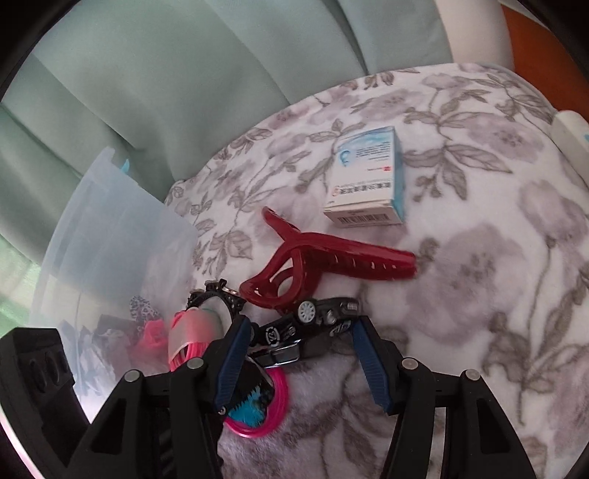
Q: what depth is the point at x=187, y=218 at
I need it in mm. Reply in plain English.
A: The point at x=187, y=218 is at a depth of 318mm.
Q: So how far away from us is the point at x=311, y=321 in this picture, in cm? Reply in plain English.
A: The point at x=311, y=321 is at a depth of 9.9cm.
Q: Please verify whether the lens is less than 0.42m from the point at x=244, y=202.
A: Yes
